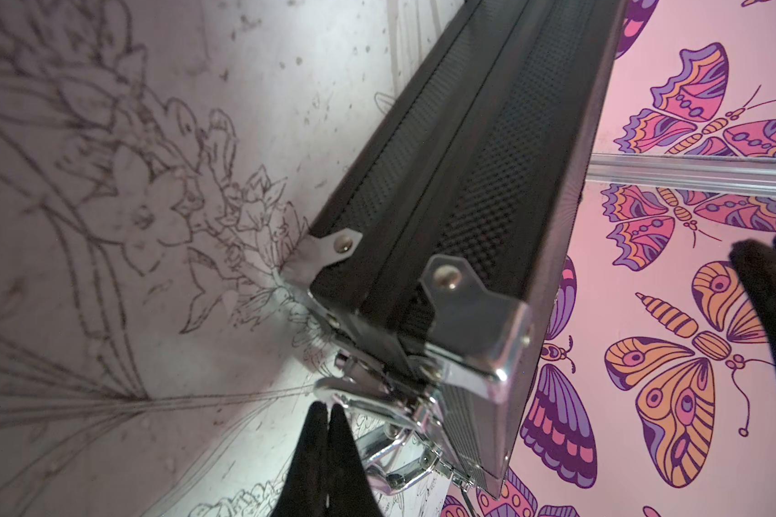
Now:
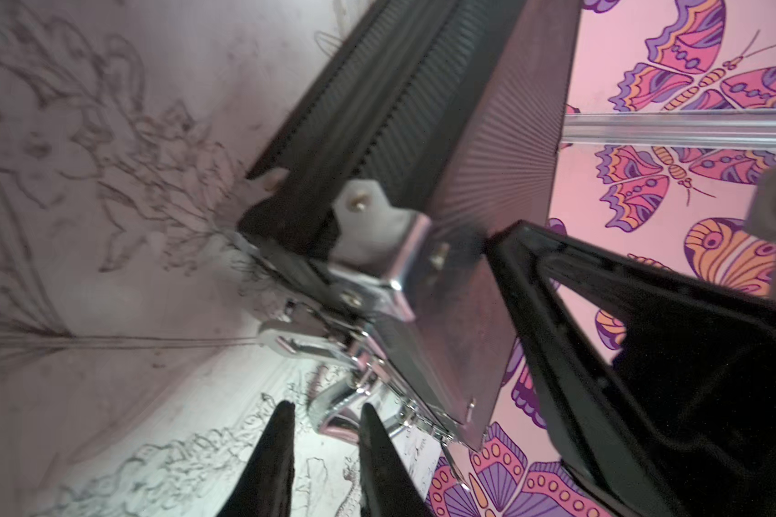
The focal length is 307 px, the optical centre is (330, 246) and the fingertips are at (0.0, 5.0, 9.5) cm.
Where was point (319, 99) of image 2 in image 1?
[379, 159]
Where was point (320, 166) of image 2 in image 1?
[396, 233]
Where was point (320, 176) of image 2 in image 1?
[398, 244]
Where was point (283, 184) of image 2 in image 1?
[356, 248]
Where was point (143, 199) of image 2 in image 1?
[223, 260]
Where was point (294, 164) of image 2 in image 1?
[365, 227]
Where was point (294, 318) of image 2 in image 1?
[348, 372]
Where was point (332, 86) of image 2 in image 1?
[391, 146]
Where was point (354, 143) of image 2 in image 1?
[430, 213]
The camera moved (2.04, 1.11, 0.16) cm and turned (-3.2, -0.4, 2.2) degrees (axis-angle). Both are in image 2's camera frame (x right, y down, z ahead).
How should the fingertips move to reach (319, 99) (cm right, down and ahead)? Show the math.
In image 1: (379, 159)
Lens distortion: small
Without the rotation = (379, 159) rotated by (3.2, 0.4, -2.2) degrees = (378, 138)
Disparity in x = 378 - 319 = 59 px
Pixels from centre = 378 - 330 = 48 px
Depth = (focal length · move right - pixels from centre · move ahead) / disparity = (307 · 2.04 - 48 · 0.16) / 59 = (626.28 - 7.68) / 59 = 618.6 / 59 = 10.5 cm
Right of the camera ≈ -0.4 cm
Down from the camera ≈ -4.7 cm
Offset = (right, down, depth) - fingertips = (-0.4, -4.7, 10.5) - (0.0, 5.0, 9.5) = (-0.4, -9.7, 1.0) cm
If I closed now, would that point be between the fingertips? no
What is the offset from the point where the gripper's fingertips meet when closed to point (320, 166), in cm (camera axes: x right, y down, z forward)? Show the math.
In image 1: (396, 233)
Lens distortion: small
Without the rotation = (396, 233) rotated by (3.2, 0.4, -2.2) degrees = (398, 213)
Disparity in x = 398 - 320 = 78 px
Pixels from centre = 398 - 330 = 68 px
Depth = (focal length · move right - pixels from centre · move ahead) / disparity = (307 · 2.04 - 68 · 0.16) / 78 = (626.28 - 10.88) / 78 = 615.4 / 78 = 7.9 cm
Right of the camera ≈ -0.2 cm
Down from the camera ≈ -1.9 cm
Offset = (right, down, depth) - fingertips = (-0.2, -1.9, 7.9) - (0.0, 5.0, 9.5) = (-0.2, -6.9, -1.6) cm
If I closed now, would that point be between the fingertips? no
